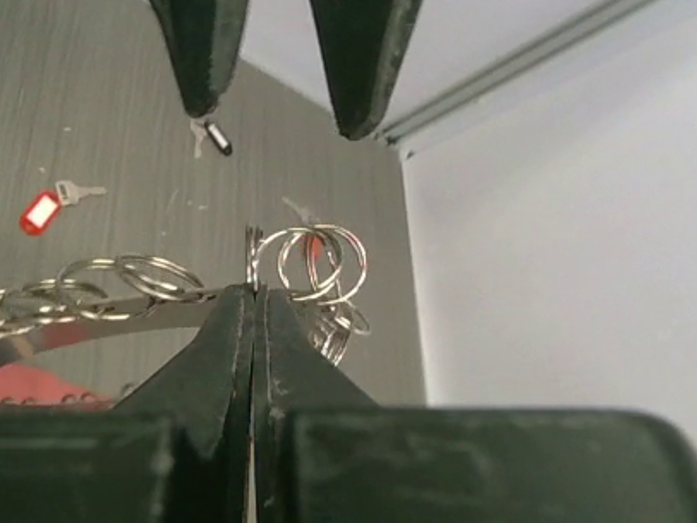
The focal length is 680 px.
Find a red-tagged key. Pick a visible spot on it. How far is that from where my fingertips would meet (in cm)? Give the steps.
Where the fingertips would meet: pixel (253, 299), depth ≈ 14.9 cm
Red-tagged key: pixel (45, 206), depth ≈ 59.7 cm
Ahead = object depth - fingertip depth = 59.7 - 14.9 = 44.8 cm
Right of the fingertips ≈ -19.1 cm
Down from the fingertips ≈ -2.8 cm
Distance = √(ahead² + right² + down²) = √(44.8² + (-19.1)² + (-2.8)²) = 48.8 cm
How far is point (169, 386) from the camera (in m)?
0.088
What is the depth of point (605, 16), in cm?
86.0
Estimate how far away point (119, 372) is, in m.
0.589
